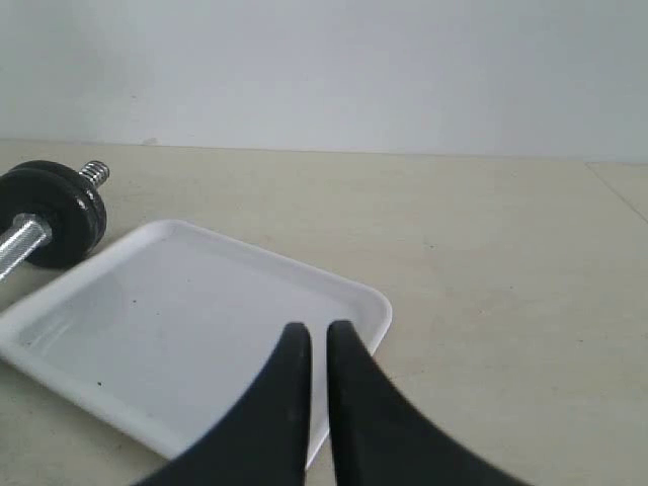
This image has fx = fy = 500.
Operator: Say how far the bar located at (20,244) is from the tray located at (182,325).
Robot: 14.1 centimeters
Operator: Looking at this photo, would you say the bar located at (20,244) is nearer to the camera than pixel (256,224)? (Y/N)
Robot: Y
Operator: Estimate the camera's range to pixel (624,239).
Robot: 50.6 centimeters
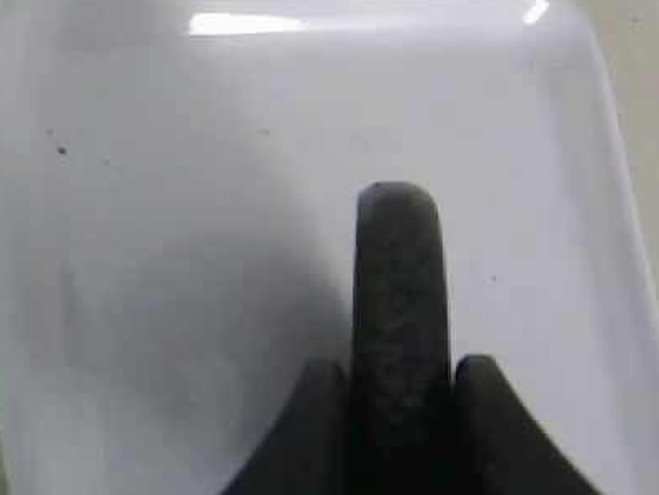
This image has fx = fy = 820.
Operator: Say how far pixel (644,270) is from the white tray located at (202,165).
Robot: 15.7 centimeters
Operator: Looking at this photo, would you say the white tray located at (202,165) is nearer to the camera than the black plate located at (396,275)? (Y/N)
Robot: N
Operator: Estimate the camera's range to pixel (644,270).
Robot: 26.7 centimeters
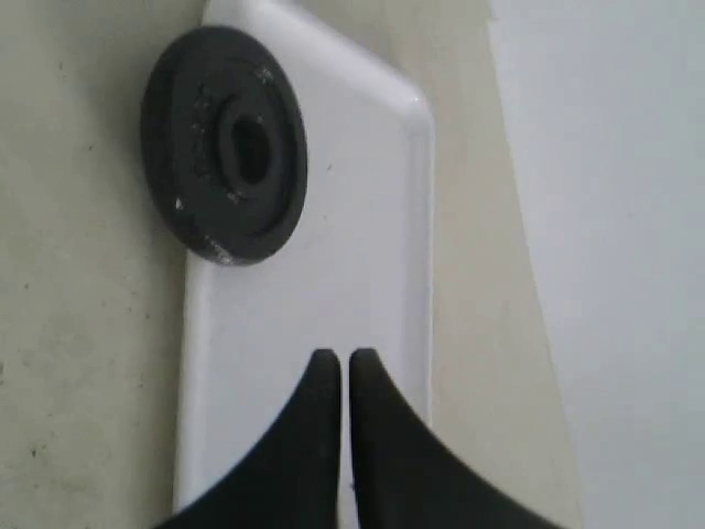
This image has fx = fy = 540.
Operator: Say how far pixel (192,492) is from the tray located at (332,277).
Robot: 12.5 centimeters
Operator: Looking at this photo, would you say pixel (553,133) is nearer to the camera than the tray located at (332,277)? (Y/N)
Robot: N
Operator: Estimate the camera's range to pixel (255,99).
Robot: 22.5 centimeters
